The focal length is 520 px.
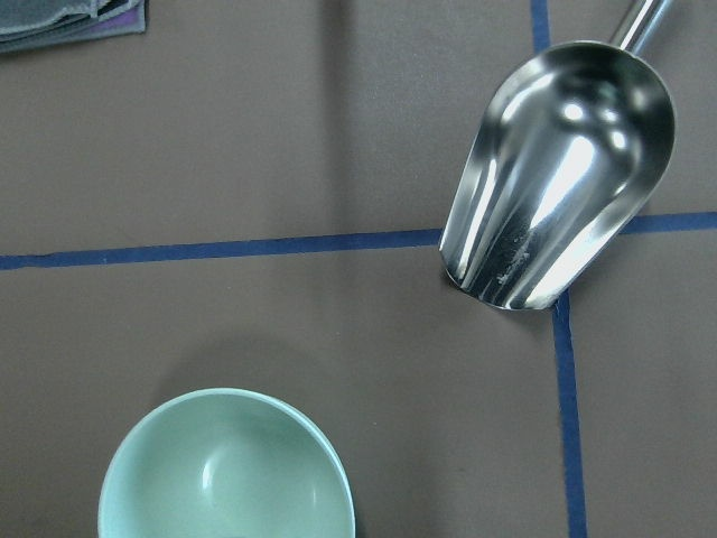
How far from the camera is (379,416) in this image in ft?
1.029

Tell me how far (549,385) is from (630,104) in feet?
0.527

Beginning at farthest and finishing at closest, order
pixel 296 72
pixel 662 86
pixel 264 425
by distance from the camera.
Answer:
1. pixel 296 72
2. pixel 264 425
3. pixel 662 86

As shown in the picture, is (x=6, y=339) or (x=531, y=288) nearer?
(x=531, y=288)

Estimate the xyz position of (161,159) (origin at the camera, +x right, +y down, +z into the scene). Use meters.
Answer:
(-0.132, -0.072, 0.346)

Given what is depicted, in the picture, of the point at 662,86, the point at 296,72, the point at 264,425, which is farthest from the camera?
the point at 296,72

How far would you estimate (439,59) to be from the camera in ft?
1.074

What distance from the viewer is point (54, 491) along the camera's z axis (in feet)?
1.104

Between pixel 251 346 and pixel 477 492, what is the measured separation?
0.162m

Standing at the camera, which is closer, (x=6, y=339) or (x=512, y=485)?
(x=512, y=485)

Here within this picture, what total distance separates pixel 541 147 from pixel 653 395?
0.154m

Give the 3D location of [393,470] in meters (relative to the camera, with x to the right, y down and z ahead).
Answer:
(0.020, 0.121, 0.310)

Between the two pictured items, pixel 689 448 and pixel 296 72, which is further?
pixel 296 72

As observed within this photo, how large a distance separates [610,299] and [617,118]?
0.102 metres

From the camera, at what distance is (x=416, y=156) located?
1.062 feet

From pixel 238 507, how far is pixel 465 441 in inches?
5.67

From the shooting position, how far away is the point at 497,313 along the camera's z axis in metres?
0.309

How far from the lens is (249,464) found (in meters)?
0.317

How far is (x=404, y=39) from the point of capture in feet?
1.088

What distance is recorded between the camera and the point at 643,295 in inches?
11.80

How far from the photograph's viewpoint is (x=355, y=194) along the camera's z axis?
0.327 metres

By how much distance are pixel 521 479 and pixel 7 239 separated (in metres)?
0.370

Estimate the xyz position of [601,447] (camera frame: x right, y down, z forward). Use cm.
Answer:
(13.8, 10.3, 29.5)
